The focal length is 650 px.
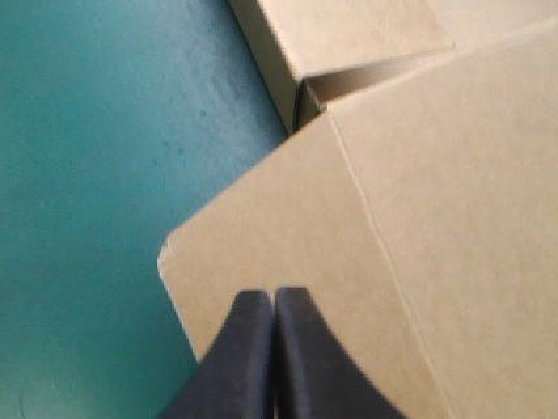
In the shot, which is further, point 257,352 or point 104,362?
point 104,362

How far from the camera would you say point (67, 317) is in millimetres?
360

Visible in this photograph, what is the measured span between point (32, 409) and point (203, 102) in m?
0.193

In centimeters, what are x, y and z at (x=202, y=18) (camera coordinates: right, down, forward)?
(-4.8, -11.9, 39.7)

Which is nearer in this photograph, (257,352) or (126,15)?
(257,352)

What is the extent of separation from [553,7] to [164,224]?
0.891ft

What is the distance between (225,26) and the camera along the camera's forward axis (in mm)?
396

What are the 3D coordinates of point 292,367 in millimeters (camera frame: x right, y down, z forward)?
(2, 21, 90)

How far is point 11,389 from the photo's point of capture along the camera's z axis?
0.352m

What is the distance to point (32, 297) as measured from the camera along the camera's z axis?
1.187 ft

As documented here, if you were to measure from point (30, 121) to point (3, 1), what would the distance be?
8.3 cm

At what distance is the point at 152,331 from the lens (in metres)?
0.359

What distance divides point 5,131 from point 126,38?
0.298 feet

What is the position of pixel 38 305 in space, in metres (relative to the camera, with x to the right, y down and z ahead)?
(-0.133, 0.053, 0.361)

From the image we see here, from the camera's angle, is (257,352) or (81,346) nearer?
(257,352)

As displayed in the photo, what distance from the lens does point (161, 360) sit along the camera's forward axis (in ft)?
1.168

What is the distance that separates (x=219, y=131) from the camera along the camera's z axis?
0.382 metres

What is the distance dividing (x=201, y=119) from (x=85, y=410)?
0.172m

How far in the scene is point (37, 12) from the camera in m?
0.396

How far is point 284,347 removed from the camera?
0.315 feet

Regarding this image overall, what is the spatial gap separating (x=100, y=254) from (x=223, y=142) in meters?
0.095
